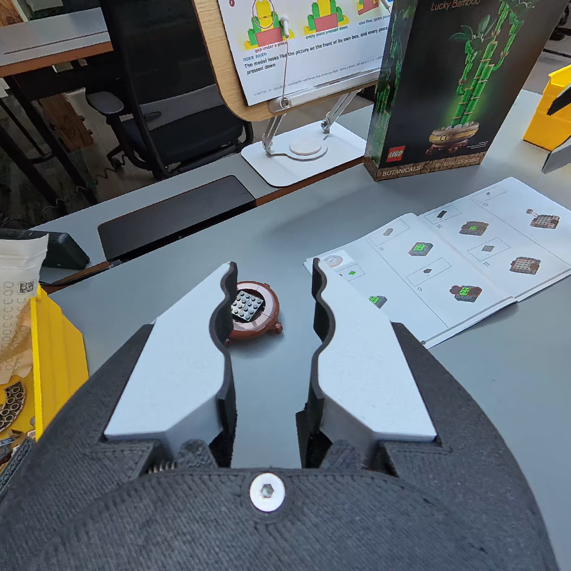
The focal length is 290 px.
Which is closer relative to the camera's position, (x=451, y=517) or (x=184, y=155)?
(x=451, y=517)

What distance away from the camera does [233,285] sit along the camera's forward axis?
127mm

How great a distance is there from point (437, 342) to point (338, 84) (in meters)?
0.370

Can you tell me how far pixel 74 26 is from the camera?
1336mm

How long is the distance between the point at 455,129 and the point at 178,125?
1074 millimetres

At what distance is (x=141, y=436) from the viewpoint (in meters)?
0.061

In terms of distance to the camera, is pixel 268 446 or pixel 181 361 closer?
pixel 181 361

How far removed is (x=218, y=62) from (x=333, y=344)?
0.413 m

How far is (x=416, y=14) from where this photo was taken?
0.338 m

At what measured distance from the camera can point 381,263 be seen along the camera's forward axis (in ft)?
1.310

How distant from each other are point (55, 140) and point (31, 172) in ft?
0.750

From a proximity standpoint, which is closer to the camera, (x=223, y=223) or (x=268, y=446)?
(x=268, y=446)

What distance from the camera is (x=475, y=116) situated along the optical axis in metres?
0.450

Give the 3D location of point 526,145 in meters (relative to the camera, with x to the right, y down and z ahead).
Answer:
(0.437, -0.252, 0.553)

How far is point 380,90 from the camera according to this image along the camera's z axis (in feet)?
1.448

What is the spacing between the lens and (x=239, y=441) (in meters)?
0.275

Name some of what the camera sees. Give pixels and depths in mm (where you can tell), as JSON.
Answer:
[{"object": "grey table", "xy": [492, 412]}, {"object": "stand", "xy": [342, 154], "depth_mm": 568}]

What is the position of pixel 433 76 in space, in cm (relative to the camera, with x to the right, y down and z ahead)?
(19.1, -27.2, 39.3)
